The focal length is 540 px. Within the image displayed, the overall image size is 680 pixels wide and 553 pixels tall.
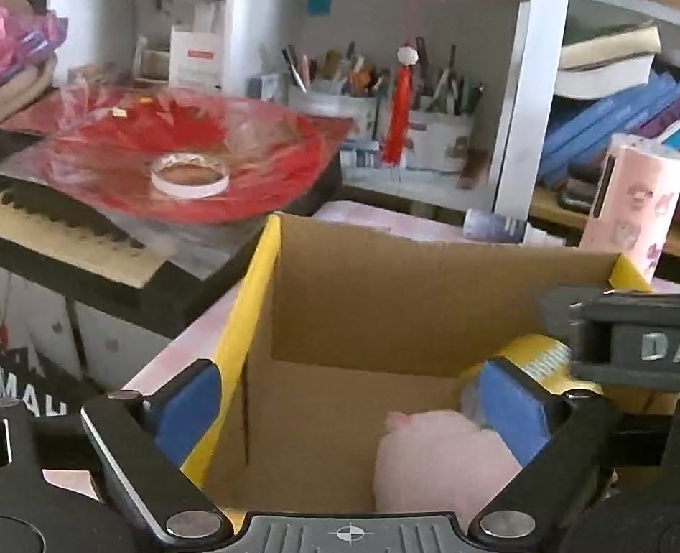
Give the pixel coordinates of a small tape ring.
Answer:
[190, 177]

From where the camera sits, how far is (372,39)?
835mm

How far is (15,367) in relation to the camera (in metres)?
0.832

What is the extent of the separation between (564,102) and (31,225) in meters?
0.645

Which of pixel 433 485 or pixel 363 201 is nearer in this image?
pixel 433 485

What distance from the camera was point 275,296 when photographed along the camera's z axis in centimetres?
35.8

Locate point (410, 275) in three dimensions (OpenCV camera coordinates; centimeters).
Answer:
(4.5, -0.1, 34.3)

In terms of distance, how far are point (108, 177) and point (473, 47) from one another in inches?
22.57

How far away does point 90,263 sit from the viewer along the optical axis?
18.23 inches

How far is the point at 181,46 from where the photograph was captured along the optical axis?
755mm

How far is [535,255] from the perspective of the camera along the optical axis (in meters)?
0.332

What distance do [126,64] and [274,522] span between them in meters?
1.099

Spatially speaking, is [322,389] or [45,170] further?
[45,170]

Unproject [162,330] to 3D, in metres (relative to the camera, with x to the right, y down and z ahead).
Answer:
(-0.153, 0.048, 0.445)

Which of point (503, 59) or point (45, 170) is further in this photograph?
point (503, 59)

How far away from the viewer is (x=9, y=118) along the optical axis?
0.686 metres

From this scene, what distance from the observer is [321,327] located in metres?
0.370

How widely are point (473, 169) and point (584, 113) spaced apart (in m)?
0.206
